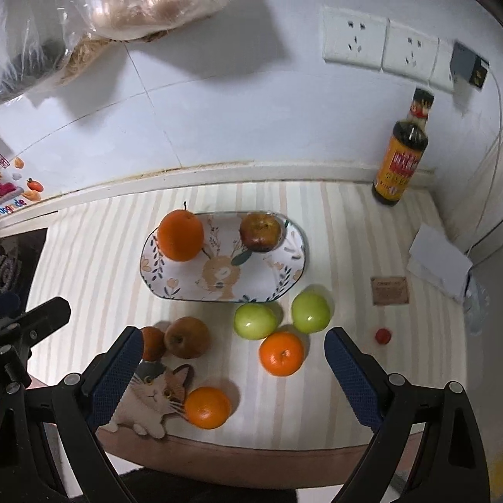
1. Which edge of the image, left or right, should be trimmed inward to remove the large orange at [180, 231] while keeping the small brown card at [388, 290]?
left
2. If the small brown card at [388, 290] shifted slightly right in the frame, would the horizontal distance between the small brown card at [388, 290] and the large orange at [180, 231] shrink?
no
